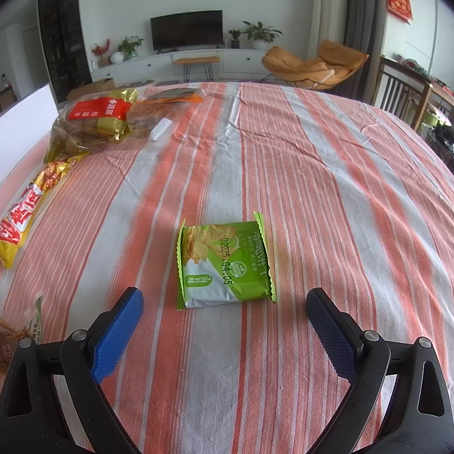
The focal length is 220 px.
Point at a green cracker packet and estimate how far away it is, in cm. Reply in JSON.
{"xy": [222, 259], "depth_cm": 11.9}
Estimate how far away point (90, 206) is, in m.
0.162
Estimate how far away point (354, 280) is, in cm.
11.6
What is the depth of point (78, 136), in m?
0.181
